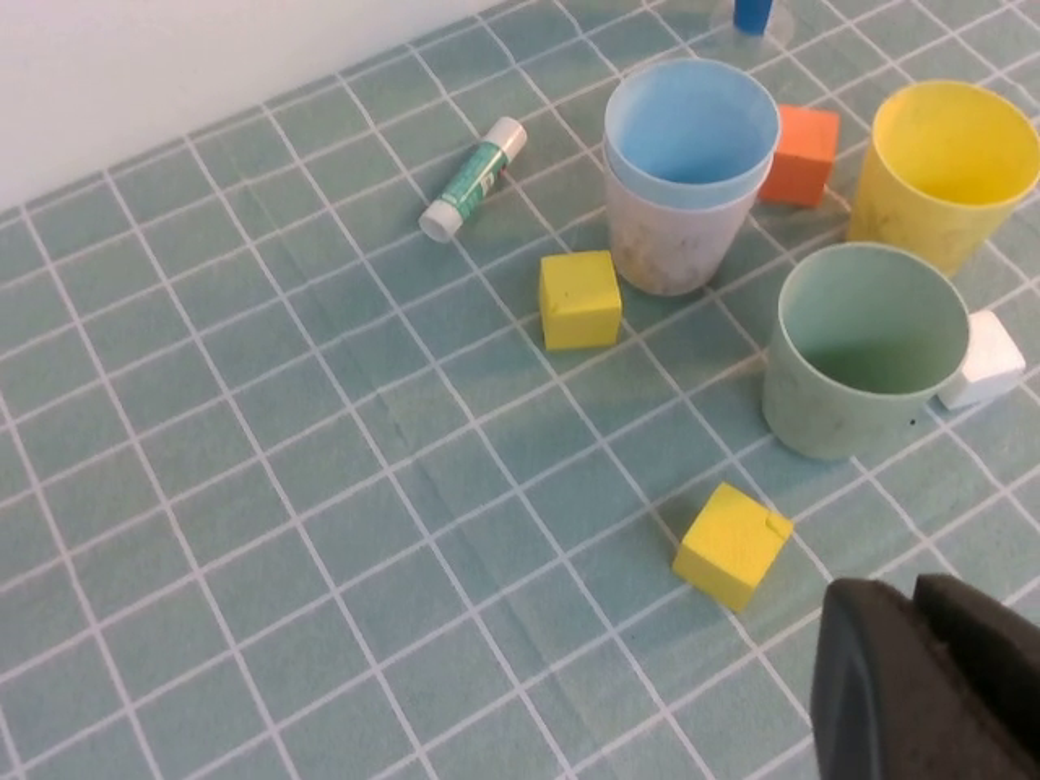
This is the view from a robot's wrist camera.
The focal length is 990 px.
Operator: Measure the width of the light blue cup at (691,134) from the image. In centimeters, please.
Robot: 7.7 centimeters
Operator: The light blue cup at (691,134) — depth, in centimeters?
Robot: 48.5 centimeters
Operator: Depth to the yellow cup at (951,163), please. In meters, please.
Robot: 0.493 meters
